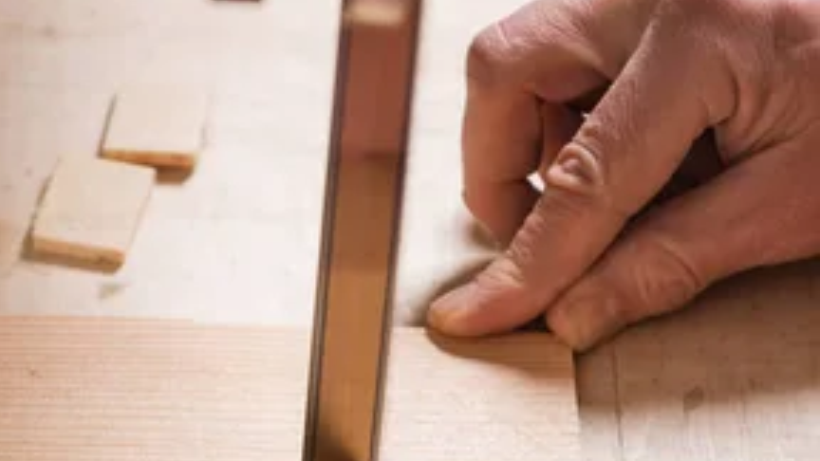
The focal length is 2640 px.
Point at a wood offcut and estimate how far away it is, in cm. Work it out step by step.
Location: (89, 212)
Endpoints: (32, 254), (146, 169)
Size in the image = √((146 - 32)² + (254 - 169)²) = 142 px
Actual size ≈ 3.3 cm
Distance from the camera = focal length · actual size / size in the image = 2640 · 3.3 / 142 = 61.4 cm
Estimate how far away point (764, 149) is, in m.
0.578
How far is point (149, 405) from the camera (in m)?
0.569
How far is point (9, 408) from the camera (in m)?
0.569
